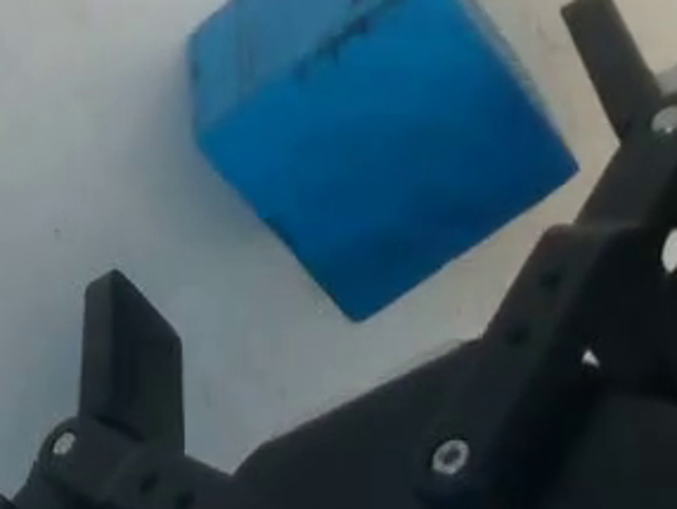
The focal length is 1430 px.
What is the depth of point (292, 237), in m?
0.256
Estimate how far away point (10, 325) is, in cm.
32.7
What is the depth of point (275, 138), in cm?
24.5
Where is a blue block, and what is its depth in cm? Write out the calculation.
Location: (365, 105)
Edge pixels: (245, 196), (486, 21)
Size in the image = sqrt((486 - 245)^2 + (196 - 21)^2) = 298 px
True size: about 4.9 cm
Depth = focal length * true size / size in the image = 1430 * 4.9 / 298 = 23.5 cm
